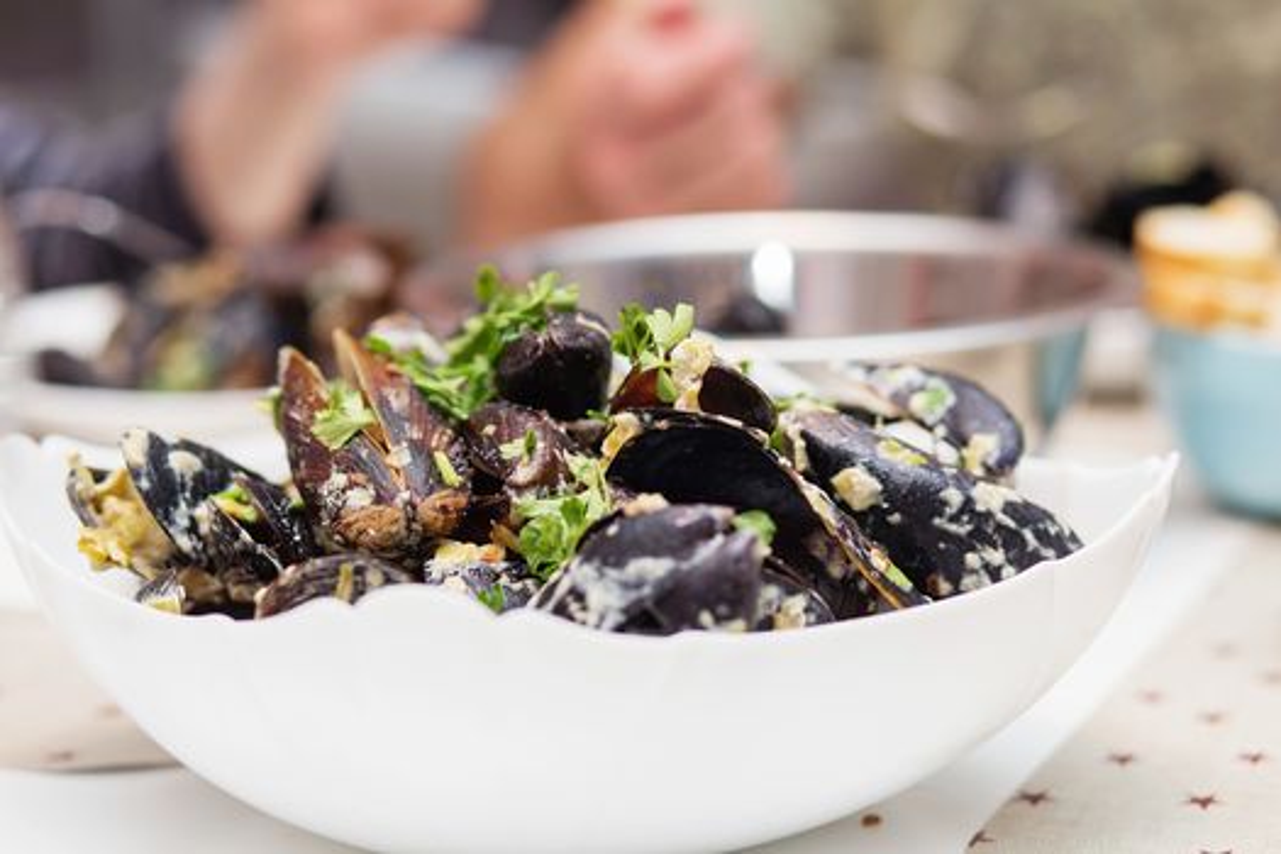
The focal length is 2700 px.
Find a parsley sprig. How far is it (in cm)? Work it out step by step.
Location: (481, 340)
Endpoints: (418, 389), (559, 279)
Apparent span = √((559 − 418)² + (389 − 279)²) = 179 px
True span ≈ 3.7 cm
Depth = focal length × true span / apparent span = 2700 × 3.7 / 179 = 55.8 cm
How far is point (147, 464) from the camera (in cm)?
53.5
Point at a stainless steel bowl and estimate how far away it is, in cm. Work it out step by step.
Location: (850, 291)
Endpoints: (435, 267), (1128, 301)
Apparent span = √((1128 − 435)² + (301 − 267)²) = 694 px
True span ≈ 21.3 cm
Depth = focal length × true span / apparent span = 2700 × 21.3 / 694 = 82.9 cm
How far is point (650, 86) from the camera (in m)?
1.168
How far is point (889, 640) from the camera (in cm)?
47.5
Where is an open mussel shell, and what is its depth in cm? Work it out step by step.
Location: (767, 489)
Endpoints: (625, 416), (918, 603)
Apparent span = √((918 − 625)² + (603 − 416)²) = 348 px
True span ≈ 6.4 cm
Depth = focal length × true span / apparent span = 2700 × 6.4 / 348 = 49.7 cm
